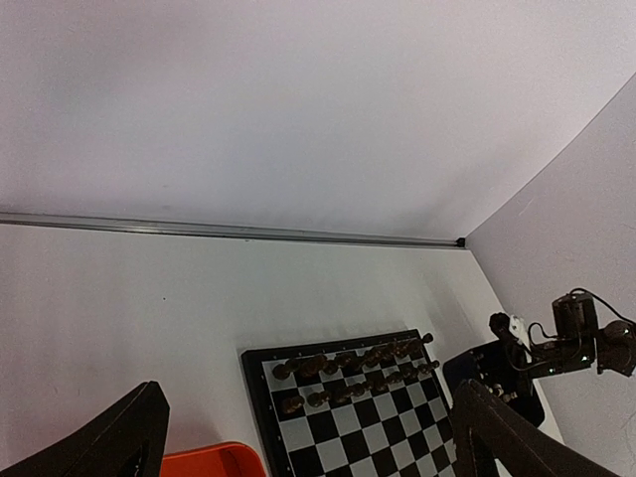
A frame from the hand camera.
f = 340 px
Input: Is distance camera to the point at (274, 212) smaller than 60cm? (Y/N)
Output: Y
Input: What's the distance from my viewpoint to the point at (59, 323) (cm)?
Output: 25
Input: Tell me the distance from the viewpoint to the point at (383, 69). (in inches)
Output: 13
